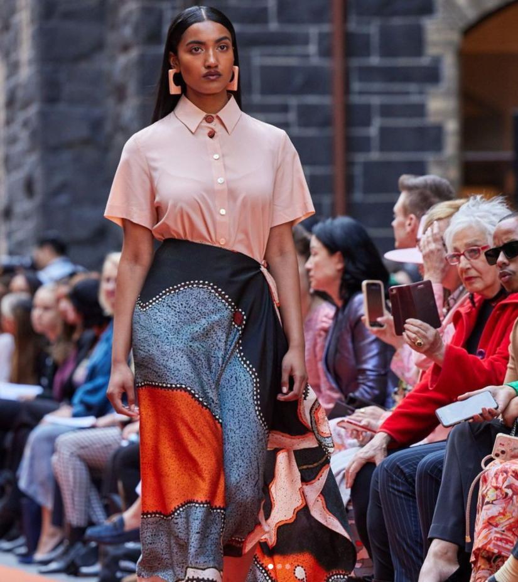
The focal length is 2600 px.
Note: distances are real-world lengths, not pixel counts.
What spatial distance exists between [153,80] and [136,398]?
12909 mm

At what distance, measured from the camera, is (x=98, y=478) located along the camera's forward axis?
49.2 ft

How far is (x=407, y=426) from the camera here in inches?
393

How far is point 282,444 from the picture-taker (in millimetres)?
8493

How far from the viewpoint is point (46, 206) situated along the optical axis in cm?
2531

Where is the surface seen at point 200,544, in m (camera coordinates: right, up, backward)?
(-0.18, -0.78, -7.98)

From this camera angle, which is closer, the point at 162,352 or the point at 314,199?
the point at 162,352

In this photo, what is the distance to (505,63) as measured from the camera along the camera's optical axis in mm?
21760

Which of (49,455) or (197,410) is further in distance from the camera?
(49,455)

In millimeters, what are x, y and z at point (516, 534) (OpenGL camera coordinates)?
(788, -746, -7966)

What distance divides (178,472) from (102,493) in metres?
6.49

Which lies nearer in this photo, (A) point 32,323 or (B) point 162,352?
(B) point 162,352

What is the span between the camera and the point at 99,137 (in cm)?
2540

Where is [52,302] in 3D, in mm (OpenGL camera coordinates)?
(-1360, -74, -17125)

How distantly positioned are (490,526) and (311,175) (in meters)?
13.4

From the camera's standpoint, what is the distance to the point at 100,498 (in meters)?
15.0

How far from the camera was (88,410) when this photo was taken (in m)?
15.3

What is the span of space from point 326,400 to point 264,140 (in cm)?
387

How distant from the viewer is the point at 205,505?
26.4ft

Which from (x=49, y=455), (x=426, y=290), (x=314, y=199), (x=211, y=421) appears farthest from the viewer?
(x=314, y=199)

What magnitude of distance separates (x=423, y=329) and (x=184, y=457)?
1345 millimetres

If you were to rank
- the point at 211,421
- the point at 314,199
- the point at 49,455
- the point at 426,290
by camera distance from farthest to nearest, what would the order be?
the point at 314,199 > the point at 49,455 > the point at 426,290 > the point at 211,421

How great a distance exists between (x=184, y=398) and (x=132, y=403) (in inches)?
14.7
